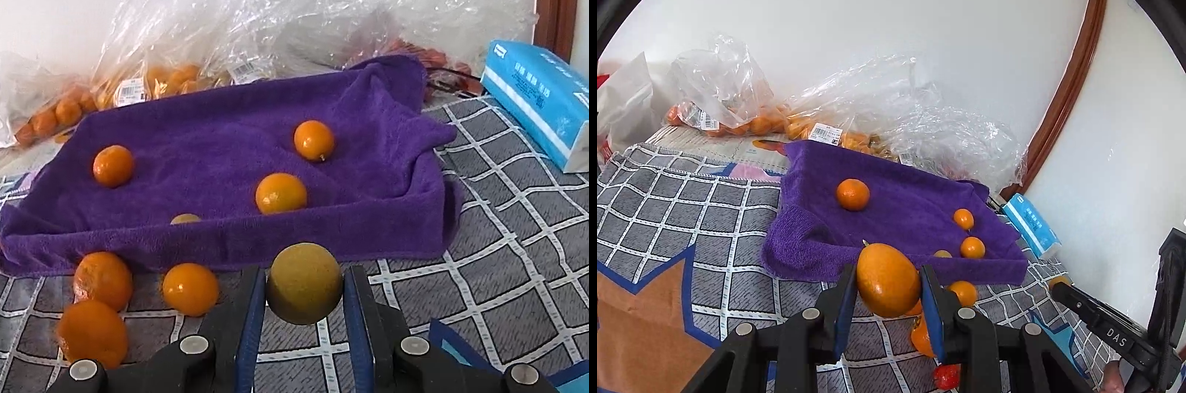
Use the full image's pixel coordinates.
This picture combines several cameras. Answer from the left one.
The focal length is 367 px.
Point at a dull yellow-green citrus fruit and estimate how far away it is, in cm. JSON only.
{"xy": [305, 282], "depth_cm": 10.6}
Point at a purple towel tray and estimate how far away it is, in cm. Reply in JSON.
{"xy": [203, 248], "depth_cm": 21.4}
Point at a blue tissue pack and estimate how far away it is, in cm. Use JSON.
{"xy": [557, 102], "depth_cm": 24.6}
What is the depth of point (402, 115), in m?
0.28
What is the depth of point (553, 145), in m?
0.26
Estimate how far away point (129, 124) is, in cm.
36.4
